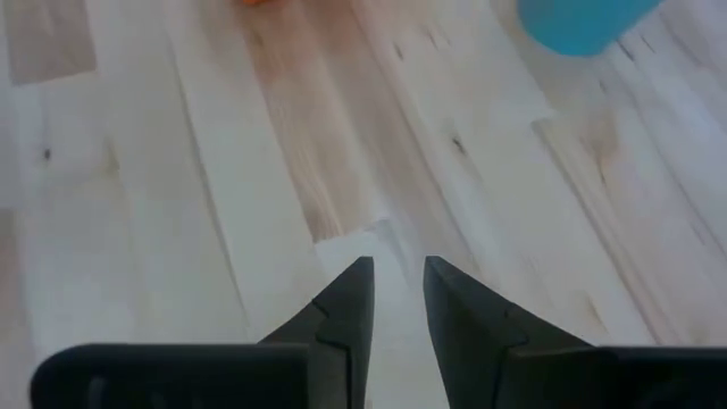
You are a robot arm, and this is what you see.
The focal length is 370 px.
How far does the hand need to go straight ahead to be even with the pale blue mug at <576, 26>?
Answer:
0.165 m from the fingertips.
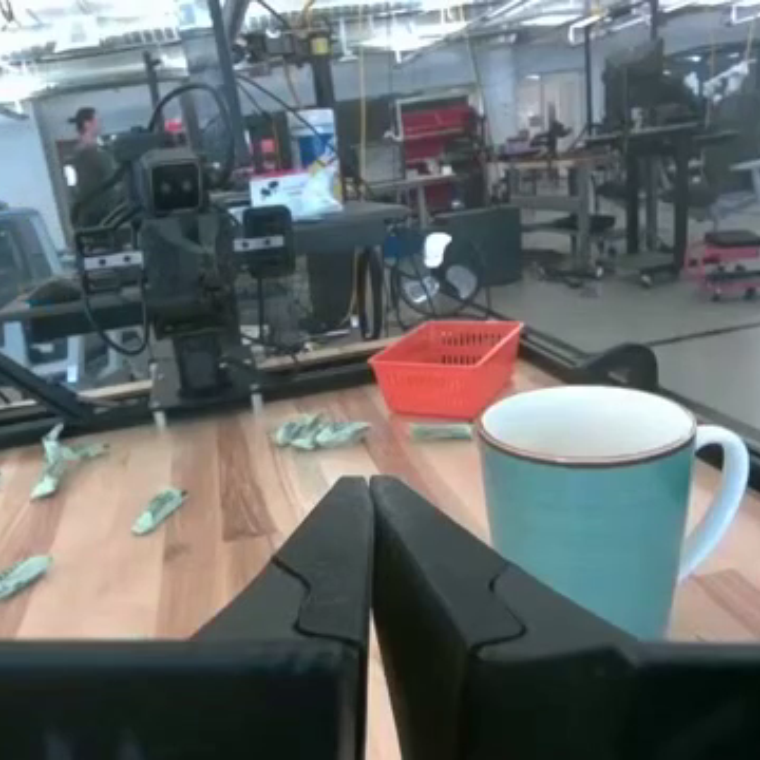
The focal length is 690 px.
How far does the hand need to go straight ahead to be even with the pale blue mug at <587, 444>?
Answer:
0.170 m from the fingertips.
